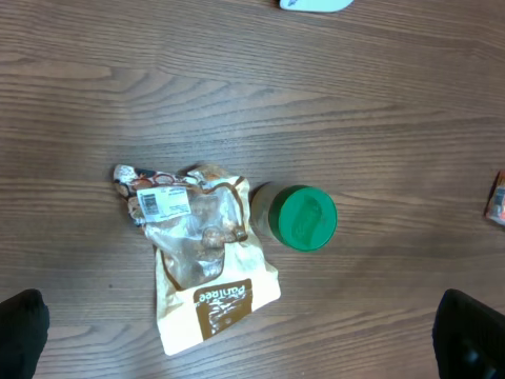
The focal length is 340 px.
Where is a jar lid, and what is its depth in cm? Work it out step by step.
Pixel: (302, 211)
Edge pixels: (269, 218), (336, 218)
Apparent size = 336 - 269 = 67 px
Real size ≈ 6.8 cm
Depth = focal length * real size / apparent size = 340 * 6.8 / 67 = 34.5 cm
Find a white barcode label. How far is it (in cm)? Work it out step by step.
Pixel: (162, 200)
Edge pixels: (141, 207), (188, 200)
Apparent size = sqrt((188 - 141)^2 + (207 - 200)^2) = 48 px
Real size ≈ 4.8 cm
Depth = focal length * real size / apparent size = 340 * 4.8 / 48 = 34.0 cm
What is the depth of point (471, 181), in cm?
49.6
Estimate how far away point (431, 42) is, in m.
0.459
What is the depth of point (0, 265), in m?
0.354
